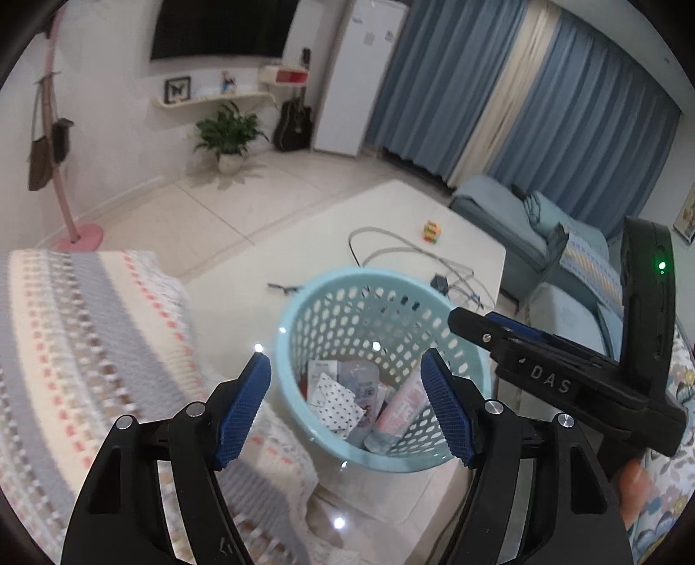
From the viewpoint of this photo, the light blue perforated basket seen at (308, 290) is 315 millimetres away.
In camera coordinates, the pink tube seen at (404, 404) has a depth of 341 millimetres.
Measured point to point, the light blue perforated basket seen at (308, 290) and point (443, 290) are 542 millimetres apart.
